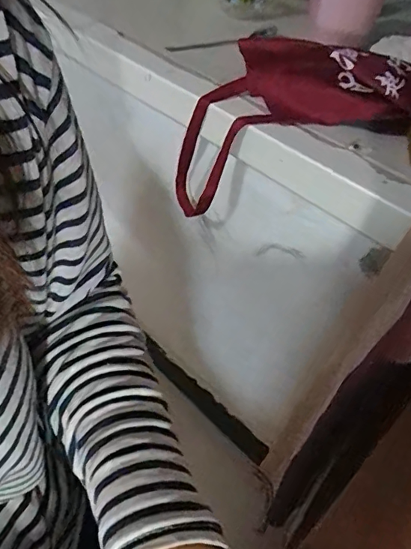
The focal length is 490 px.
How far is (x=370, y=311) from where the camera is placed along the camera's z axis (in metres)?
0.624

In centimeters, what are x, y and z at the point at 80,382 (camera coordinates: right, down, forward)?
(-7.9, 6.9, 31.3)

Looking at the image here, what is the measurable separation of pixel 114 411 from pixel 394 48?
2.080 feet

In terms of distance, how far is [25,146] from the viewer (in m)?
0.212

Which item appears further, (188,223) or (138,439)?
(188,223)

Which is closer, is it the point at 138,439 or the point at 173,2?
the point at 138,439

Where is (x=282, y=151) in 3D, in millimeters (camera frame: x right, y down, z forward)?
(90, -143, 566)

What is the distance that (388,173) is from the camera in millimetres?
526

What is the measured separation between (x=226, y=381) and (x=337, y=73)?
598 mm

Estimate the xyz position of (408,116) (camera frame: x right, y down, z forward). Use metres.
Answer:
(0.221, -0.172, 0.531)

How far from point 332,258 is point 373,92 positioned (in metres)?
0.198

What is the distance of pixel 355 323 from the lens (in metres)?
0.663

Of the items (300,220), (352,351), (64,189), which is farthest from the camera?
(352,351)

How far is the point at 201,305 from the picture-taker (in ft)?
2.986

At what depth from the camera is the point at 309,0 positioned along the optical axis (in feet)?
2.472

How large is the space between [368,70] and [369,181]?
12.7cm

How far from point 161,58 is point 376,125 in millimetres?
314

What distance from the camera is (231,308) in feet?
2.800

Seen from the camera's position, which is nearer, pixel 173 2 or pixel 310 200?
pixel 310 200

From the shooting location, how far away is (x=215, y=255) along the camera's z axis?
812 mm

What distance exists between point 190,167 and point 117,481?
543mm

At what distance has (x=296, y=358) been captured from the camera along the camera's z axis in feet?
2.627

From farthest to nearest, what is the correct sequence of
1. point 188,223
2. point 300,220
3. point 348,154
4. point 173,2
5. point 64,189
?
point 173,2
point 188,223
point 300,220
point 348,154
point 64,189
